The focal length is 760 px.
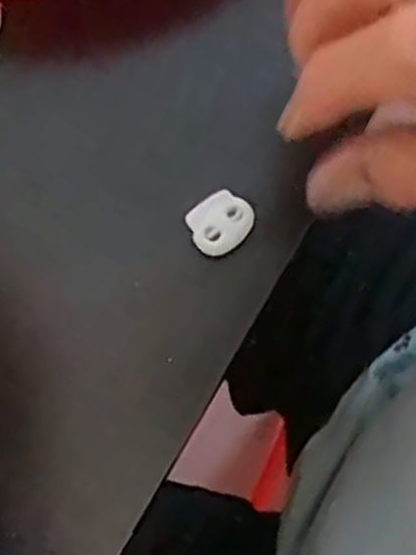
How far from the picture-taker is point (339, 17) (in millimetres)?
209

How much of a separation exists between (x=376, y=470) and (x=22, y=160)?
0.610 ft

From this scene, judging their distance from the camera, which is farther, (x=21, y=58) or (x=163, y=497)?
(x=163, y=497)

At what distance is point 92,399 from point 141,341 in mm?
31

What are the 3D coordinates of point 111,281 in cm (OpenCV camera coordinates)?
(-3.8, 0.2, 30.9)

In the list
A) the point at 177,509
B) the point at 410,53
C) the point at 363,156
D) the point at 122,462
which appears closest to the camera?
the point at 410,53

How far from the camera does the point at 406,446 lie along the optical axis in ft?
0.956

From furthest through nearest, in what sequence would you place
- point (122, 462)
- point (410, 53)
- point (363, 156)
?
1. point (122, 462)
2. point (363, 156)
3. point (410, 53)

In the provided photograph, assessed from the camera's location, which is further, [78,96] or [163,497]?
[163,497]

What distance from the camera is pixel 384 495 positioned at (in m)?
0.279

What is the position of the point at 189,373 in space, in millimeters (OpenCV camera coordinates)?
(-7, 39, 306)

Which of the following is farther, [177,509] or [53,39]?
[177,509]

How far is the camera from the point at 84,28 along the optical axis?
301 millimetres

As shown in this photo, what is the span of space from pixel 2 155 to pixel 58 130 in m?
0.024

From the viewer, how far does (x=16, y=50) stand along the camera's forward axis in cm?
29.4

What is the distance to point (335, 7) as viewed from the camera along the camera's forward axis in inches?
8.22

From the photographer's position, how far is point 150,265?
0.317m

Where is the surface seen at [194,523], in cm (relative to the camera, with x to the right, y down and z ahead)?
(-0.9, 16.0, 48.4)

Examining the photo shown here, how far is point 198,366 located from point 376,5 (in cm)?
15.7

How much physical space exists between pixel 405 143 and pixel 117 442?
6.14 inches

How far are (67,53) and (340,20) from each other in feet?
0.421

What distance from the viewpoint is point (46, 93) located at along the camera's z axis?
0.301m

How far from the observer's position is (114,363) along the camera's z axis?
0.300 meters
